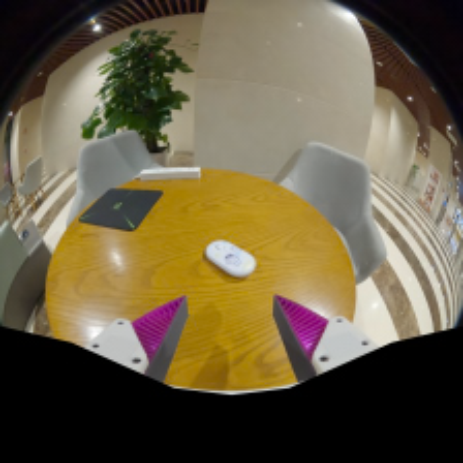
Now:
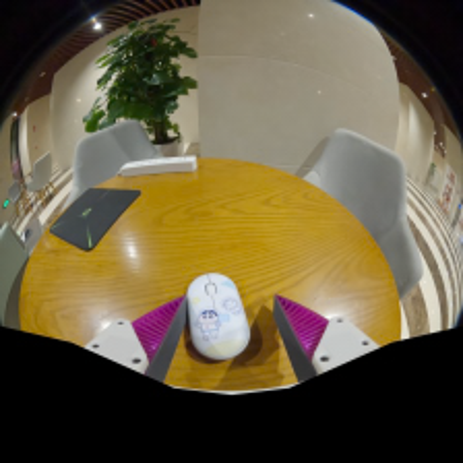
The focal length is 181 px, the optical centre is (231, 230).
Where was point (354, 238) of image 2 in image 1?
[312, 220]
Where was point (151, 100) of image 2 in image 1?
[146, 112]
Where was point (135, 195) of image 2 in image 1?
[158, 194]
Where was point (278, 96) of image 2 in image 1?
[260, 115]
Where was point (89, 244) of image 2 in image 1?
[132, 226]
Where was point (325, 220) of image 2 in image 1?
[292, 210]
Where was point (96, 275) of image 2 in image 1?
[143, 244]
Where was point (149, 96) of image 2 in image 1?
[144, 107]
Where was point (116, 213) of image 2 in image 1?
[148, 206]
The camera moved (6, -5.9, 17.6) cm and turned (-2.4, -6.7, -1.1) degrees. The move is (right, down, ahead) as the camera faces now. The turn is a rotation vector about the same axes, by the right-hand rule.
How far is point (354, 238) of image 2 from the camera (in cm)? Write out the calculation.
Match in image 1: (312, 220)
Lens distortion: too large to triangulate
Estimated depth ≈ 28.3 cm
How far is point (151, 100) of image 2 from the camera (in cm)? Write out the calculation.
Match in image 1: (146, 112)
Lens distortion: too large to triangulate
Estimated depth ≈ 108.7 cm
